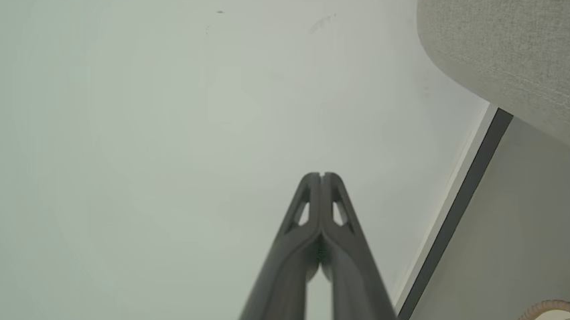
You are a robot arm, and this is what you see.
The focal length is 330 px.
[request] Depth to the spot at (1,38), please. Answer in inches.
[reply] I'd say 22.4 inches.
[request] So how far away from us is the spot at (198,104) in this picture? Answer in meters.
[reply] That's 0.620 meters.
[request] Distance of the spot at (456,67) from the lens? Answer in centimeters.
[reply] Roughly 32.7 centimeters.
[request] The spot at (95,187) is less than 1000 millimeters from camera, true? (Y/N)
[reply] Y
